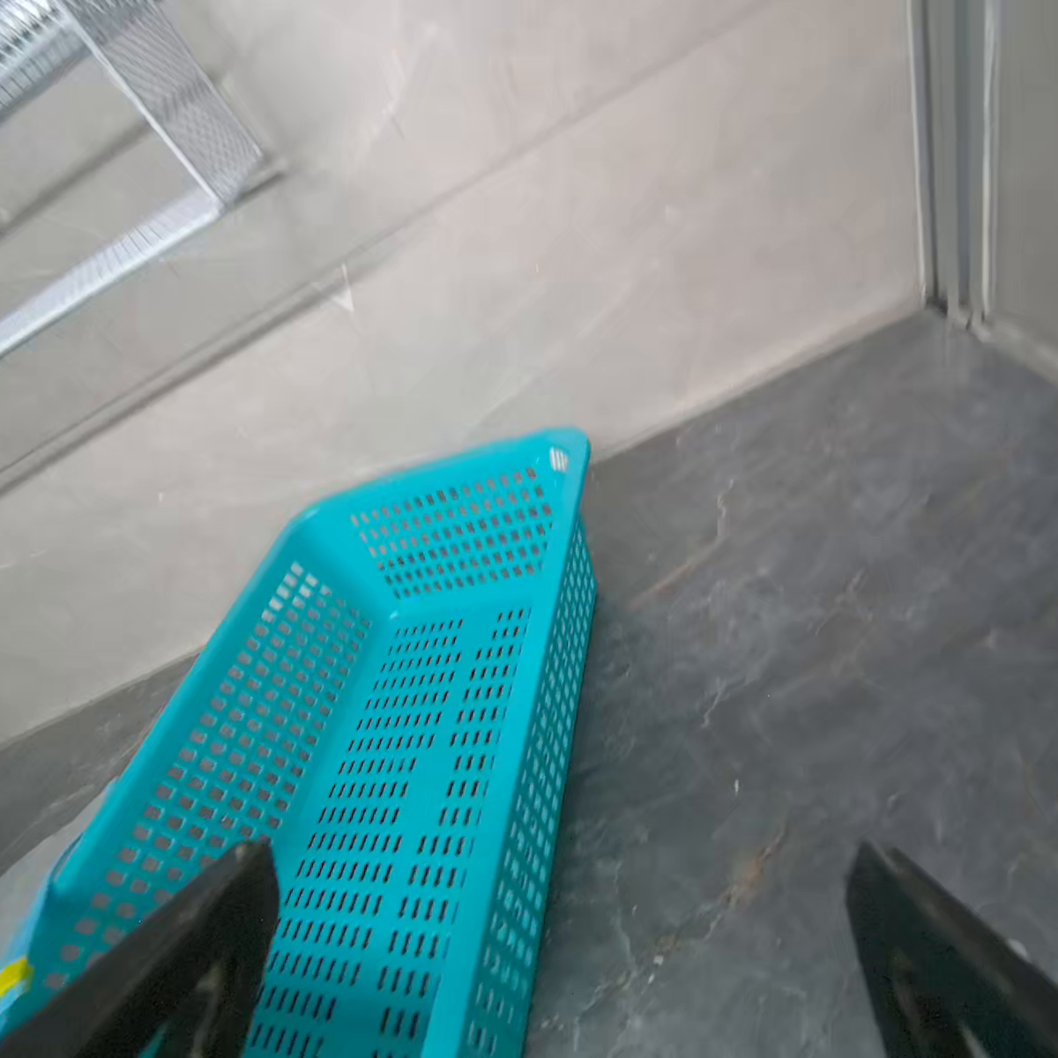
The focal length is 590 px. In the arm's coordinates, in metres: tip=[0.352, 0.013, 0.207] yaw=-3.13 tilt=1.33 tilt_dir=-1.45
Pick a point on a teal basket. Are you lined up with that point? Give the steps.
Teal basket: at (364, 729)
Spot straight below the gripper: below the picture
Offset right in the picture: about -0.251 m
Offset up in the picture: about 0.186 m
Picture right, in the arm's axes = (cos(yaw), sin(yaw)) = (cos(-3.13), sin(-3.13)) = (-1.000, -0.012)
Picture up, in the arm's axes = (-sin(yaw), cos(yaw)) = (0.012, -1.000)
Move = offset right * picture right + offset up * picture up = -0.251 * (-1.000, -0.012) + 0.186 * (0.012, -1.000) = (0.253, -0.183) m
Target = tip + move = (0.352, 0.013) + (0.253, -0.183) = (0.605, -0.170) m
Length of the move = sqrt(0.253^2 + (-0.183)^2) = 0.312 m
Lined up (within 0.02 m)? 0.312 >= 0.02, so no
